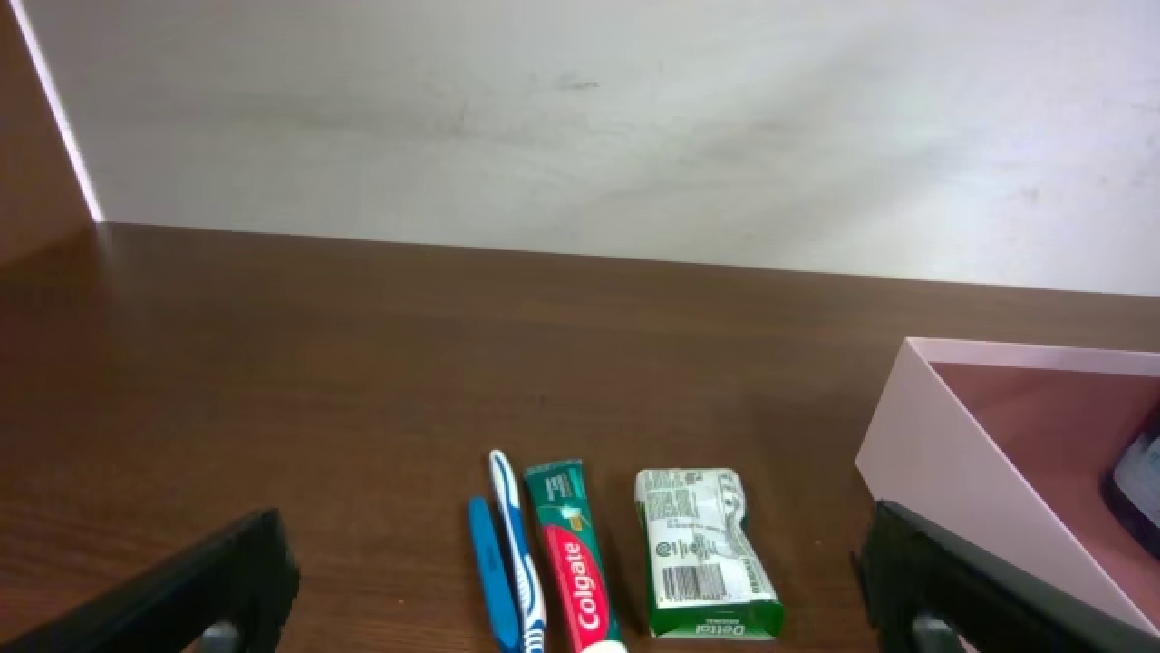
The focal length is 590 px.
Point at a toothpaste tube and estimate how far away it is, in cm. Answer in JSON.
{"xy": [553, 479], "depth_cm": 32.8}
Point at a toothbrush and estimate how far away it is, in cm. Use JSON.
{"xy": [530, 592], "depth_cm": 26.3}
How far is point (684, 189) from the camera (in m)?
0.594
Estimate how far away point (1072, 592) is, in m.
0.198
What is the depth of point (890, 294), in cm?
59.1
